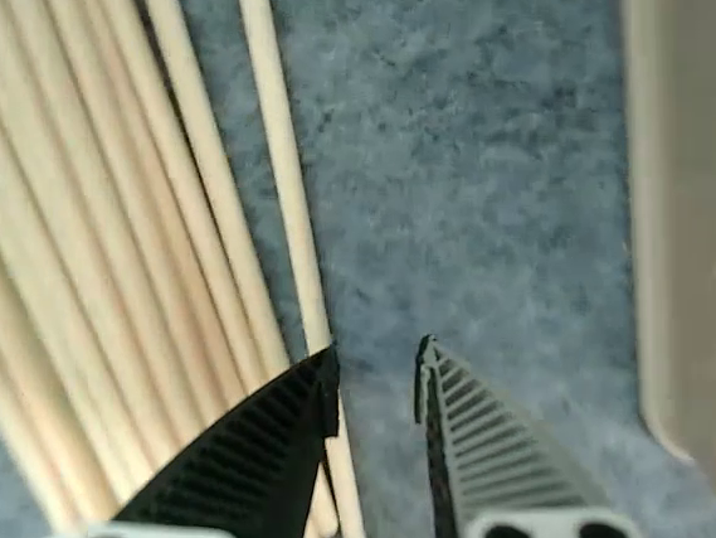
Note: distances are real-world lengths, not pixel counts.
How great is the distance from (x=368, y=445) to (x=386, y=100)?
78mm

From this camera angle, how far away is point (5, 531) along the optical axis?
14.9 centimetres

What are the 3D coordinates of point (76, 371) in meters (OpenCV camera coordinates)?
(-0.064, 0.023, 0.131)

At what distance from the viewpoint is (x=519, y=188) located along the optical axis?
0.115 metres

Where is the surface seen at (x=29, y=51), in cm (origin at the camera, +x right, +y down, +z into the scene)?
(-6.4, -4.3, 11.4)

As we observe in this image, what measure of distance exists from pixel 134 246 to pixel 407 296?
2.35 inches

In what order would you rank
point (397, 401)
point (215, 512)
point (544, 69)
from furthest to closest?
point (397, 401) → point (544, 69) → point (215, 512)

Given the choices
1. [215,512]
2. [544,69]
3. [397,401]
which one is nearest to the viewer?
[215,512]

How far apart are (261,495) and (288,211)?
0.056m

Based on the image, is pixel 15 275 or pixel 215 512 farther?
pixel 15 275

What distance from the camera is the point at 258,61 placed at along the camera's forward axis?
111 mm

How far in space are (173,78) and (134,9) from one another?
14mm

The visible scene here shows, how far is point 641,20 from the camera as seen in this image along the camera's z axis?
10.2 centimetres

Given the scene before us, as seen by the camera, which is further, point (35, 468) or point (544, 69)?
point (35, 468)

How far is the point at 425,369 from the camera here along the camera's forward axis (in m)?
0.114

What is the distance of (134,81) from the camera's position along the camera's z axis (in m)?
0.114

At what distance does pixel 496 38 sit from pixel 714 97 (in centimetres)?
4.0

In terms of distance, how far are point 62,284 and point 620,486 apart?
13.6 centimetres

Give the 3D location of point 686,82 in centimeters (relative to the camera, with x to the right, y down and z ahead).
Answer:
(5.4, -3.1, 9.4)

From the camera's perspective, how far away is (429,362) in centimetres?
11.6

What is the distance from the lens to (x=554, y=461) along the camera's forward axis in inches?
3.44

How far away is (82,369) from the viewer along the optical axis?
13.0cm
